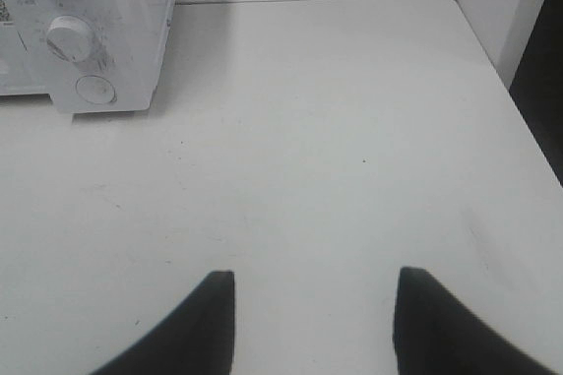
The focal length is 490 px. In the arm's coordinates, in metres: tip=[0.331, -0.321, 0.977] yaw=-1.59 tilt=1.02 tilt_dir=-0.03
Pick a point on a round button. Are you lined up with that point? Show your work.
Round button: pixel (94, 90)
Spot straight below the gripper: below the picture
Gap right in the picture ≈ -0.205 m
Gap up in the picture ≈ 0.320 m
Picture right, in the arm's axes = (cos(yaw), sin(yaw)) = (cos(-1.59), sin(-1.59)) = (-0.019, -1.000)
Picture up, in the arm's axes = (-sin(yaw), cos(yaw)) = (1.000, -0.019)
Move = gap right · picture right + gap up · picture up = -0.205 · (-0.019, -1.000) + 0.320 · (1.000, -0.019) = (0.324, 0.199) m
New position = tip + move = (0.331, -0.321) + (0.324, 0.199) = (0.655, -0.122) m
Length of the move = √(0.324² + 0.199²) = 0.380 m
Lined up (within 0.02 m)? 0.380 ≥ 0.02, so no
